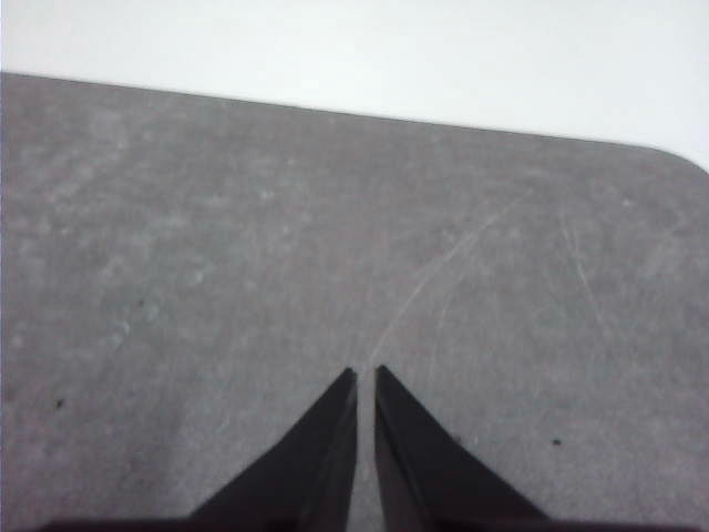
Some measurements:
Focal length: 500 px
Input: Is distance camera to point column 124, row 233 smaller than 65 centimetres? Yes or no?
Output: Yes.
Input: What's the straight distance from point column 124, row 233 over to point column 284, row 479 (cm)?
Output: Approximately 34.5 centimetres.
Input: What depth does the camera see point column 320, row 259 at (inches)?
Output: Approximately 14.8 inches.
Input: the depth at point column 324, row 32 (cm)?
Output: Approximately 63.0 centimetres.
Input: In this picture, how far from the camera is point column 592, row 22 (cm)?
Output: Approximately 62.7 centimetres.
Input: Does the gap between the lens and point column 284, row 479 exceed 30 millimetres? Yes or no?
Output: Yes.
